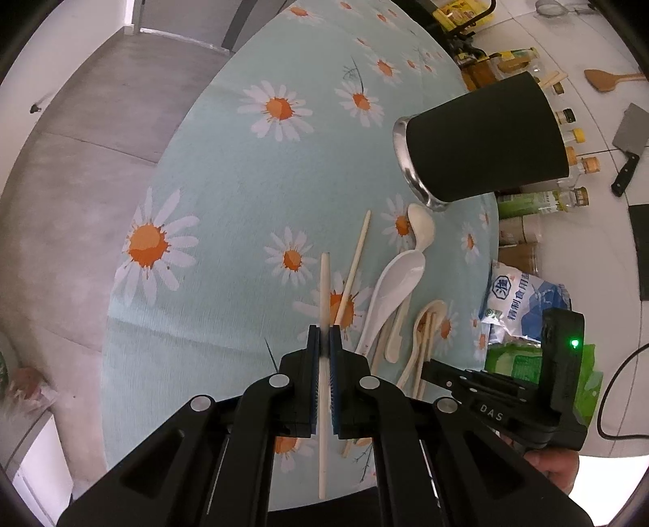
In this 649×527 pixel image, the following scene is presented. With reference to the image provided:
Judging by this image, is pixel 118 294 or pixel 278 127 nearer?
pixel 118 294

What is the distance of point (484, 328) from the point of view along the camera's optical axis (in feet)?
1.101

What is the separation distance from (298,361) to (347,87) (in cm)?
24.5

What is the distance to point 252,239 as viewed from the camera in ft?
0.485

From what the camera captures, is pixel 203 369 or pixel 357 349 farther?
pixel 357 349

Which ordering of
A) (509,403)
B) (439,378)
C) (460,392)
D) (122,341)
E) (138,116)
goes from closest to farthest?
(122,341) → (509,403) → (460,392) → (439,378) → (138,116)

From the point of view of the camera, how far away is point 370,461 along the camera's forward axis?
19.4 centimetres

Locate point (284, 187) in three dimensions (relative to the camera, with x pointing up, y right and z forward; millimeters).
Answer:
(56, -28, 161)

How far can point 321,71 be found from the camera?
0.604 ft

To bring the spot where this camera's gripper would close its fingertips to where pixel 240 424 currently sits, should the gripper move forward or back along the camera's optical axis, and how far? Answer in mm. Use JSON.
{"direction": "back", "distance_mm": 72}

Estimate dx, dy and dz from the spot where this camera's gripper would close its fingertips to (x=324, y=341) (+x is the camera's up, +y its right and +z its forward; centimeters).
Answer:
(0.0, -0.1, -1.1)

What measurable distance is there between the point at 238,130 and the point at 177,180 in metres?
0.055

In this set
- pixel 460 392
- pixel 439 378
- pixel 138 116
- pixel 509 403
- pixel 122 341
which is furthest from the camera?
pixel 138 116

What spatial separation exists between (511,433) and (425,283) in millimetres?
168

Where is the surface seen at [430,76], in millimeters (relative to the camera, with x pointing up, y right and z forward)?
(349, 186, 317)

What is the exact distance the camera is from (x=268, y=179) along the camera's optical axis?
15.5 centimetres

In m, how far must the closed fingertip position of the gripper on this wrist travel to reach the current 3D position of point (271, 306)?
0.043

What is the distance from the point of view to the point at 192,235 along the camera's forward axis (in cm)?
12.8

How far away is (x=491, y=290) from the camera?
1.100 feet

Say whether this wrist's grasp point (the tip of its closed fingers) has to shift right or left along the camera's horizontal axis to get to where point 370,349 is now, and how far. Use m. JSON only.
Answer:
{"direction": "right", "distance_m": 0.037}

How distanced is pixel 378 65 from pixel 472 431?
35.9 cm

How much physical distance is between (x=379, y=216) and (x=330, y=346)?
14.0cm

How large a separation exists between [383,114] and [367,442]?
0.330 meters

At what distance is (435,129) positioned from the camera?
195 mm

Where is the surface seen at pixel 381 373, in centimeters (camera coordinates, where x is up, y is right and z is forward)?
(-8.9, 4.8, 20.2)

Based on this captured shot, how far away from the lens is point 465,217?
0.309 meters
